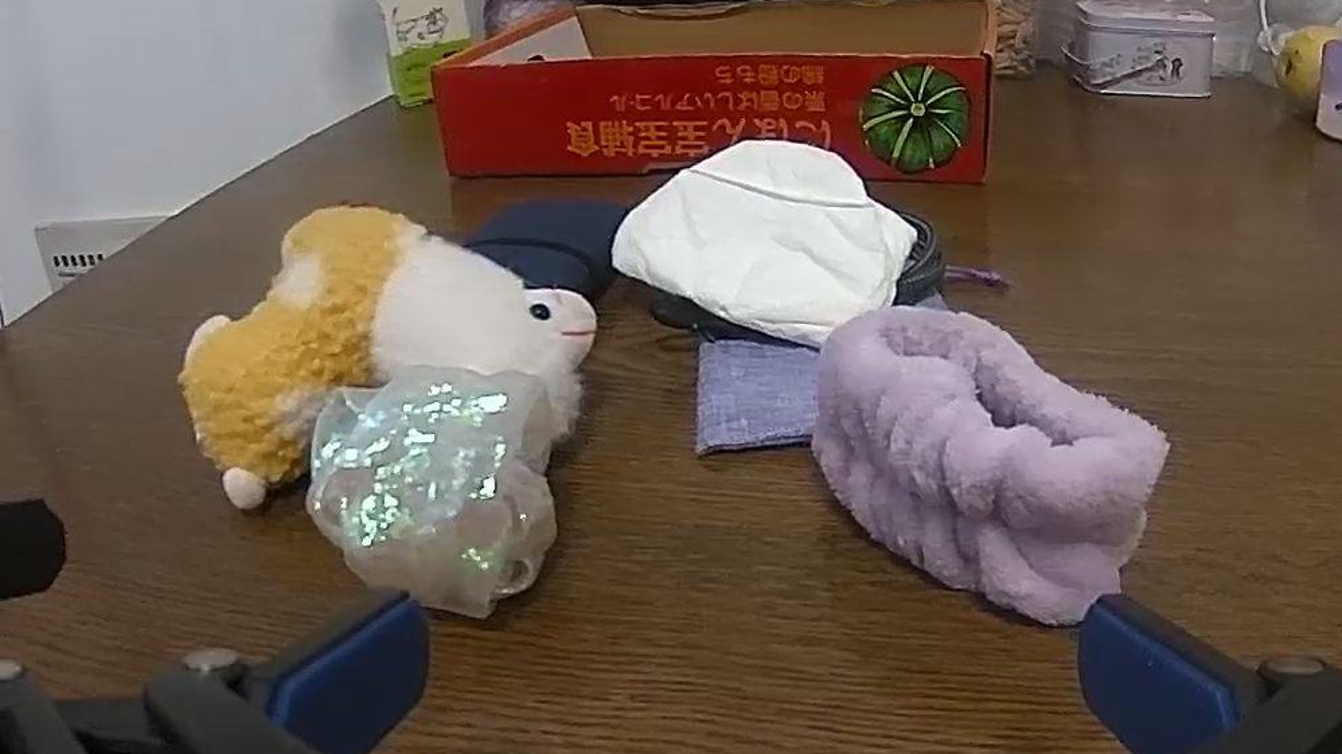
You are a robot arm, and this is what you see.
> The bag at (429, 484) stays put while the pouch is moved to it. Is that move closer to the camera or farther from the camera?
Closer
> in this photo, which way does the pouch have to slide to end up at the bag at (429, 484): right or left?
Left
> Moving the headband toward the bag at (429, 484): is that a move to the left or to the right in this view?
Left
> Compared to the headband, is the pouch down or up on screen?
Up
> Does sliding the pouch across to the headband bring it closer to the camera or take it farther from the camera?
Closer
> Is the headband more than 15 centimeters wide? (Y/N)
N
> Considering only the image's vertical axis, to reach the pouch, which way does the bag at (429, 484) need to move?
Up
